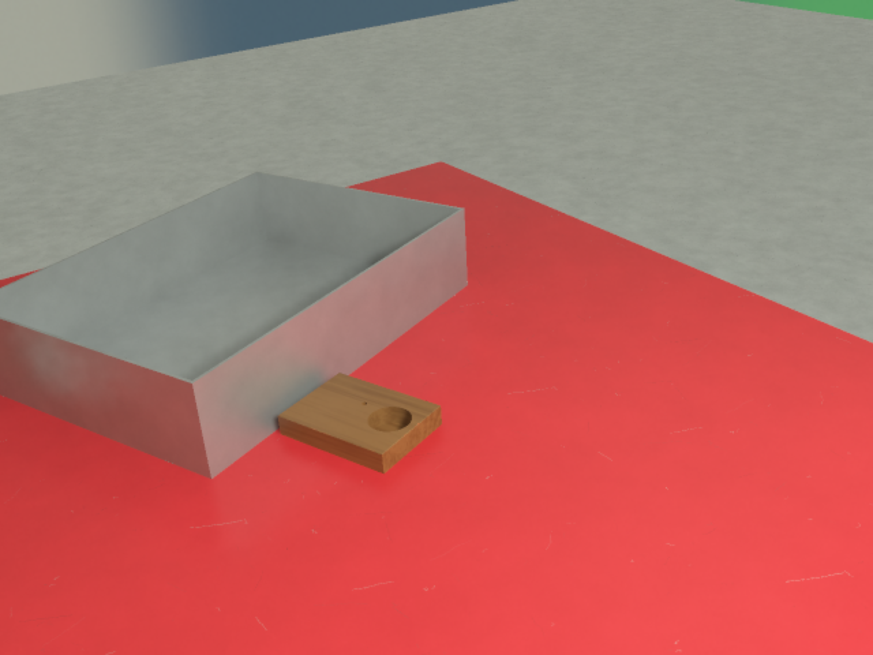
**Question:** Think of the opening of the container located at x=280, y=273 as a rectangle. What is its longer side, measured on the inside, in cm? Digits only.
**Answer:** 38

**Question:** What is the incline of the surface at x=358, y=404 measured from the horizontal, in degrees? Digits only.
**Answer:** 1

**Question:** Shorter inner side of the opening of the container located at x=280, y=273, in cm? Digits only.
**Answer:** 28

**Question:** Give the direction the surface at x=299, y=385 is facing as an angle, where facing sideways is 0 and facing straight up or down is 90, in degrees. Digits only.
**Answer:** 0

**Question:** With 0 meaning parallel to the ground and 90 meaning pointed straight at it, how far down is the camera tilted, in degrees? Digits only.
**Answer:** 28

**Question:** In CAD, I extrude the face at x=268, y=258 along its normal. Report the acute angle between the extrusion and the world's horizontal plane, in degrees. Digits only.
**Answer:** 90

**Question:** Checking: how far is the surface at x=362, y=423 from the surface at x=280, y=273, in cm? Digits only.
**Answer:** 35

